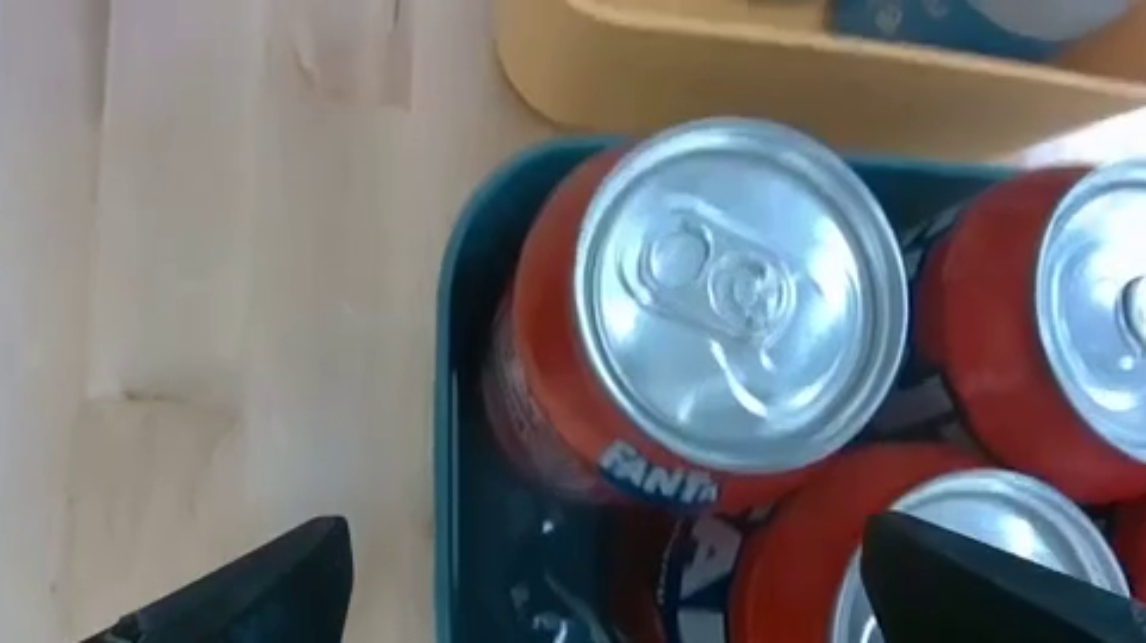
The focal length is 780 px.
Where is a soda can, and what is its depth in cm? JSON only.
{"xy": [692, 365], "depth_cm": 11.5}
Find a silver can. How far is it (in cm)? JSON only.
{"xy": [999, 508], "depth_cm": 12.2}
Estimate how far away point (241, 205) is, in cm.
22.3
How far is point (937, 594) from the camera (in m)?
0.090
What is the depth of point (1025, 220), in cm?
13.3
